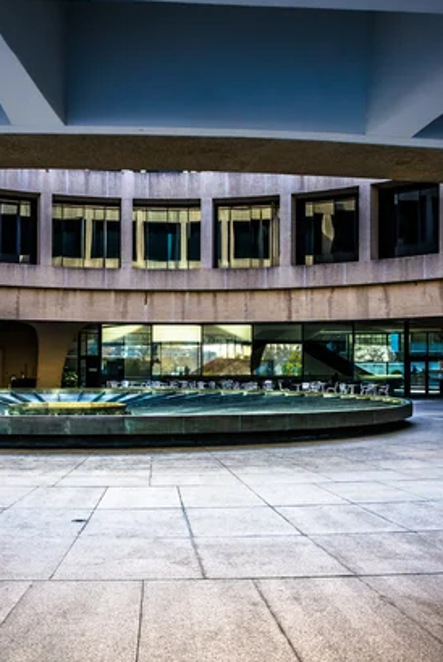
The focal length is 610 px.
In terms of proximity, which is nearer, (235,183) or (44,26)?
(44,26)

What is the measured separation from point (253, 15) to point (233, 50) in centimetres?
37

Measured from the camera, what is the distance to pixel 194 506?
23.2 ft

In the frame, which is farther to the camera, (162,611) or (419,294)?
(419,294)

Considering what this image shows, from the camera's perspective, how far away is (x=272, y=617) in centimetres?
395

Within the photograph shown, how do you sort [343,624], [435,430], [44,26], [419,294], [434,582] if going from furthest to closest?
1. [419,294]
2. [435,430]
3. [44,26]
4. [434,582]
5. [343,624]

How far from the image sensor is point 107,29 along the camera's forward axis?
6.22 meters

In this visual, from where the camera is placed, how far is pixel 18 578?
4.56 m

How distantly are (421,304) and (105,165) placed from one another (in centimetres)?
2291

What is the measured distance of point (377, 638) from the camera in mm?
3680

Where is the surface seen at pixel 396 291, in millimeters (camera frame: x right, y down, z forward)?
(8122, -1831, 28872)

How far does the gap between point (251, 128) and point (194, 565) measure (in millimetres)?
4459

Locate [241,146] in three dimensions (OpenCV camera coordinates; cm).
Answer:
(23, -212, 708)

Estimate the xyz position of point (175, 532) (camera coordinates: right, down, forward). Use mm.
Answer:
(-453, 1971, 5920)

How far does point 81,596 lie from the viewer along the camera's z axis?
13.8 ft

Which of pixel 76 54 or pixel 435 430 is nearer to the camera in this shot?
pixel 76 54

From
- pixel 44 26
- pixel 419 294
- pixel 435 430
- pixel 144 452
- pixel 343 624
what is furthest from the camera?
pixel 419 294

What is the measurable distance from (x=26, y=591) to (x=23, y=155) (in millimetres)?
5287

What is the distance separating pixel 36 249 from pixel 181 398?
15.5 meters

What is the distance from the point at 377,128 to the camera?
267 inches

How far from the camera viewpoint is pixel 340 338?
33.8 m

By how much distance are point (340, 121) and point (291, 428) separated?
7715 millimetres

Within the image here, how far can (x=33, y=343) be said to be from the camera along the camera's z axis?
35411 mm
